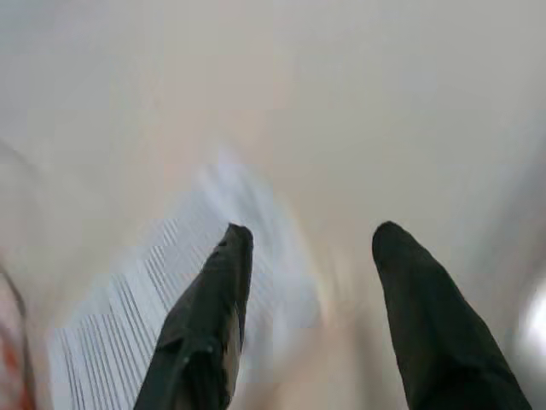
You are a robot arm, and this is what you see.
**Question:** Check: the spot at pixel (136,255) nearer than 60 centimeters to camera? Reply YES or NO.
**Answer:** YES

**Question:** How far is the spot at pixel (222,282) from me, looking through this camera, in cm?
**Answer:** Roughly 7.5 centimeters.

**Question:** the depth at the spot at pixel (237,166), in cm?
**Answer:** The depth is 21.8 centimeters.

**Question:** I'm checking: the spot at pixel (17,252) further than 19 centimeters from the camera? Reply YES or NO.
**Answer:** YES

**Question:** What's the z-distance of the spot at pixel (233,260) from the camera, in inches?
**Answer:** Around 3.2 inches.

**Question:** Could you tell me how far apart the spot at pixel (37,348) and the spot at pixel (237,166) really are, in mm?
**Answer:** ~192 millimeters

